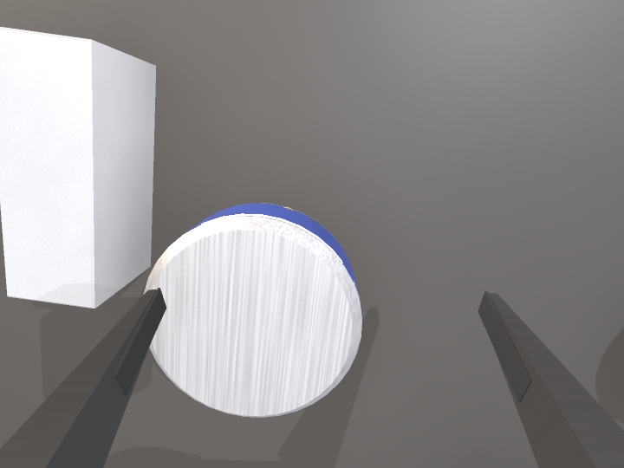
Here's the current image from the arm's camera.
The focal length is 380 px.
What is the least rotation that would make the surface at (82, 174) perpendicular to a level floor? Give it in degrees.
90 degrees
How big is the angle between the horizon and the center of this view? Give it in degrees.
75 degrees
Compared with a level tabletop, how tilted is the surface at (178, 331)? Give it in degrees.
0 degrees
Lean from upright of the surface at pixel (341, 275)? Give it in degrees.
45 degrees
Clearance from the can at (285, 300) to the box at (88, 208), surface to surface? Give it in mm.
10 millimetres
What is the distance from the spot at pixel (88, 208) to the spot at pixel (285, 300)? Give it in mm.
72 millimetres
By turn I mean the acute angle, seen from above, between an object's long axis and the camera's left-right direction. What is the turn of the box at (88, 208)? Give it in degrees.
82 degrees
